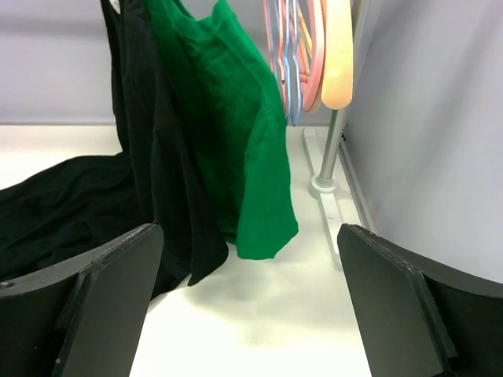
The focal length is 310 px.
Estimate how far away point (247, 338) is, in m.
0.452
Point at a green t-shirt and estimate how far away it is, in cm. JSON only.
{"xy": [229, 104], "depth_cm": 37.5}
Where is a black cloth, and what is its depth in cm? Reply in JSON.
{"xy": [86, 200], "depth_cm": 59.0}
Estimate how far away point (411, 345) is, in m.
0.083
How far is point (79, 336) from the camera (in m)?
0.079
